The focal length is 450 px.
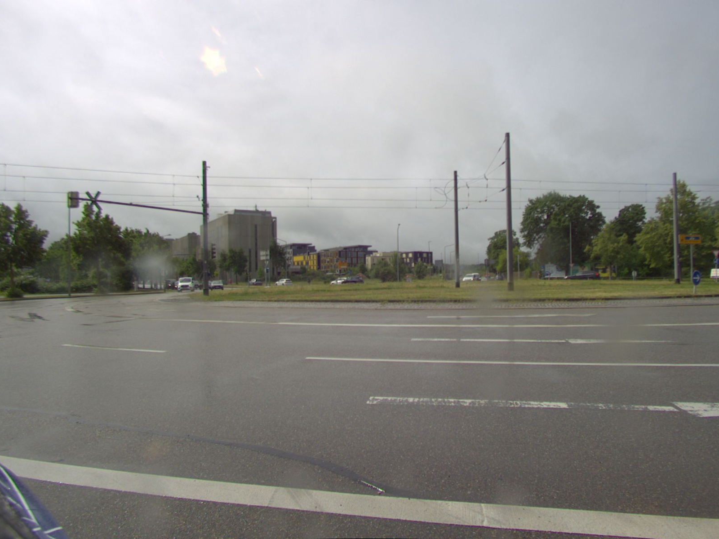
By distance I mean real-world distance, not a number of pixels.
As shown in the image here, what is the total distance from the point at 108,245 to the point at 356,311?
1943 inches

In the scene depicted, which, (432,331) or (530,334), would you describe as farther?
(432,331)

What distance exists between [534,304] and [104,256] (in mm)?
53615

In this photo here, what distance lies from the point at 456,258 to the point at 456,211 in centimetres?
342

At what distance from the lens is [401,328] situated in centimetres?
1089

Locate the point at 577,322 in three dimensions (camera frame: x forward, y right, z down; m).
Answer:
(10.89, 5.38, 1.28)

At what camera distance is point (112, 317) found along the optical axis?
17.2 metres

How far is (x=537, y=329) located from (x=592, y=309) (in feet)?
18.9

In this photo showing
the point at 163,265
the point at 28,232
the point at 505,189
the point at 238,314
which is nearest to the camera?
the point at 238,314

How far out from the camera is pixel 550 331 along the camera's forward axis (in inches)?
389

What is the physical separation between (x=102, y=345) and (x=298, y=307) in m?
8.34

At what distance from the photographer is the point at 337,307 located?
1695cm

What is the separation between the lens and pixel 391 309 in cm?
1580

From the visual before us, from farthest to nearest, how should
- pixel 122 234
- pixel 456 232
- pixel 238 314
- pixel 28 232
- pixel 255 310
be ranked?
pixel 122 234
pixel 28 232
pixel 456 232
pixel 255 310
pixel 238 314

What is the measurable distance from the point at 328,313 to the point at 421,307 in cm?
332

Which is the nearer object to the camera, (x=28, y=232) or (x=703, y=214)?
(x=28, y=232)

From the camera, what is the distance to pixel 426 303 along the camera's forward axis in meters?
17.2

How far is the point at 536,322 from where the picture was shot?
11.4m

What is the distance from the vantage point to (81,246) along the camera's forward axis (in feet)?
169

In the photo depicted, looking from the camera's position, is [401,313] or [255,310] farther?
[255,310]

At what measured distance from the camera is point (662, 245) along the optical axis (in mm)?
58780

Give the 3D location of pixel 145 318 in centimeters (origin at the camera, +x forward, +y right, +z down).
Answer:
(1611, -757, 168)

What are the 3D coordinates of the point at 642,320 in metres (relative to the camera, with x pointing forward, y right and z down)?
(10.88, 6.99, 1.24)
